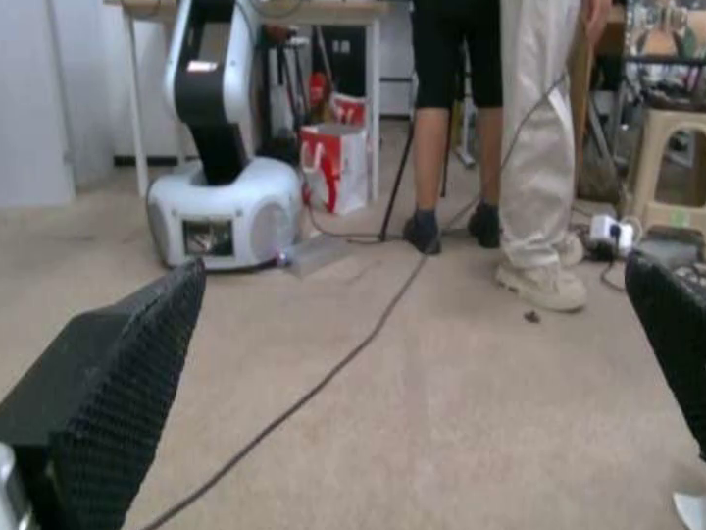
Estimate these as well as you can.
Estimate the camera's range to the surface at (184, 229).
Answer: Approx. 1.31 meters.
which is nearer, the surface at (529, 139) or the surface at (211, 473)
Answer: The surface at (211, 473).
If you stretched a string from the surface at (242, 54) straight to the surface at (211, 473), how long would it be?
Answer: Approx. 0.87 meters.
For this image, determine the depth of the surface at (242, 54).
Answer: Approx. 1.34 meters.
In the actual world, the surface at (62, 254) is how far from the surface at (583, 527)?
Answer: Approx. 1.48 meters.
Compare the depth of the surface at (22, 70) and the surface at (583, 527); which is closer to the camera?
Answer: The surface at (583, 527).
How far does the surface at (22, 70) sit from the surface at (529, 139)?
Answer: Approx. 1.56 meters.
